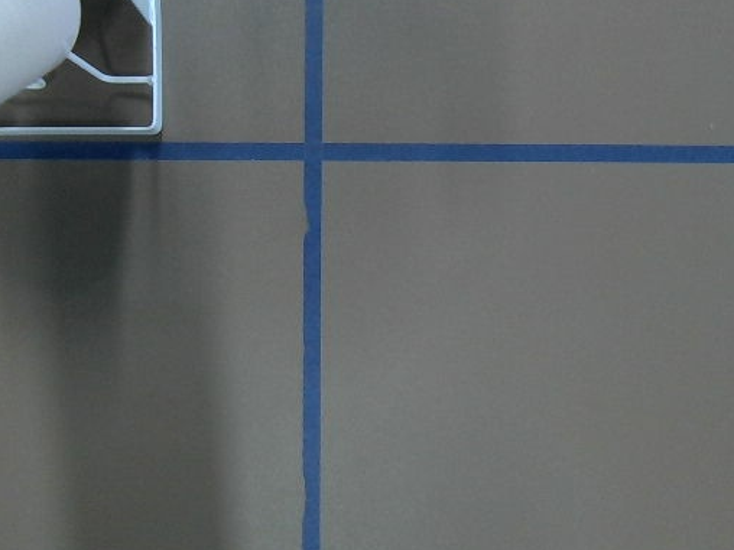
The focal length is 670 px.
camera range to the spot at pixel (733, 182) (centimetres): 38
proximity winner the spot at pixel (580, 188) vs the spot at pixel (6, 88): spot at pixel (6, 88)
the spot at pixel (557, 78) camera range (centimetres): 37
